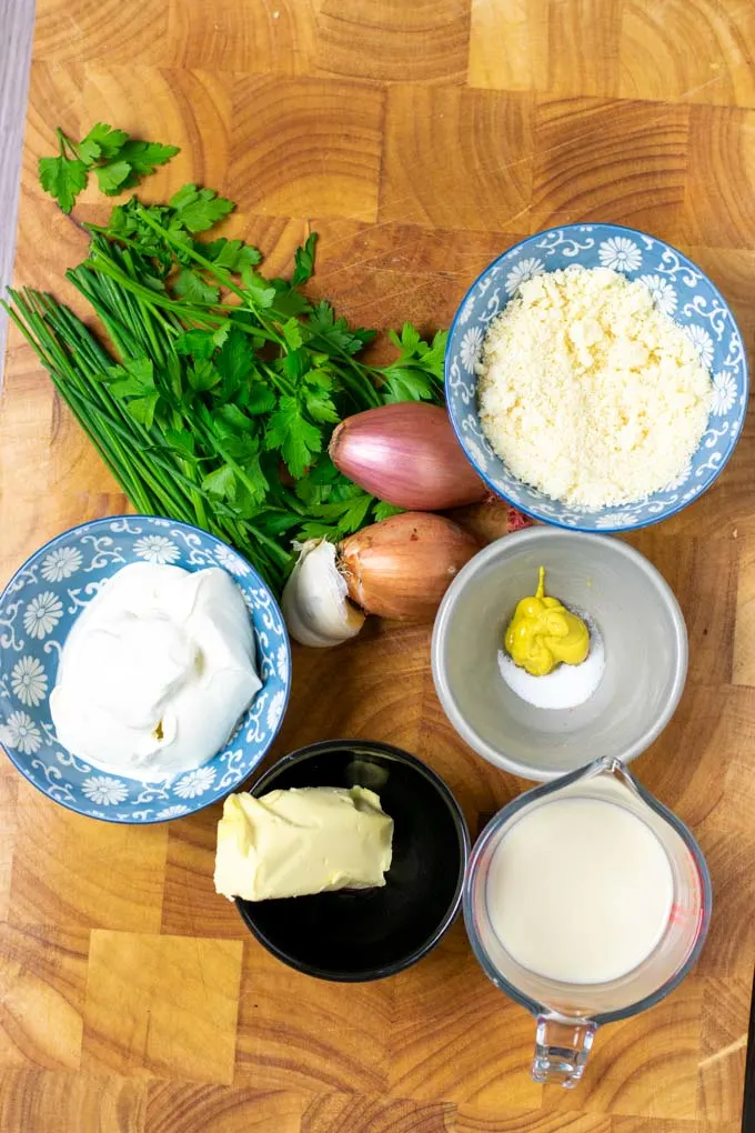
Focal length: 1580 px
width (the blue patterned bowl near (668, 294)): 12.1 cm
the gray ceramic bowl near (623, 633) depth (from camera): 64.2 cm
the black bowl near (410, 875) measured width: 9.4 cm
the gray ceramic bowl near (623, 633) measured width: 10.2 cm
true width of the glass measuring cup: 9.1 cm
